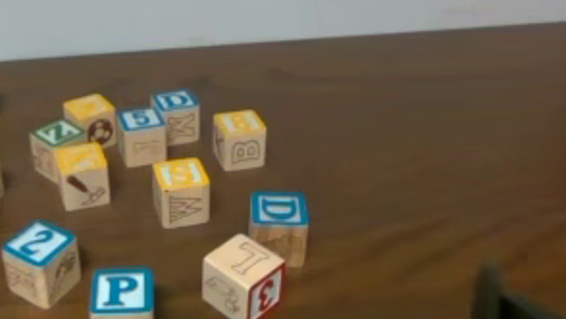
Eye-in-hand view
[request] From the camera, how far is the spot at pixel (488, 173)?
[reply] ~46.2 cm.
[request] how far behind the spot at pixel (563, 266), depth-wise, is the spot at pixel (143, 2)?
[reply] ~19.7 cm.
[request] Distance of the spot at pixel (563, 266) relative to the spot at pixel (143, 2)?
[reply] ~40.5 cm.
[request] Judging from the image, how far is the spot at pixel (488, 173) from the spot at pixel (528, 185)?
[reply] ~2.5 cm.
